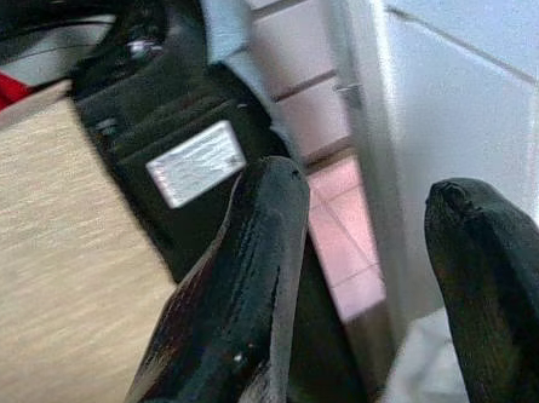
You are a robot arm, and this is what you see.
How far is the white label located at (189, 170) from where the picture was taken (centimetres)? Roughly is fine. 35 centimetres.
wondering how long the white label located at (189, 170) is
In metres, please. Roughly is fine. 0.06 metres.
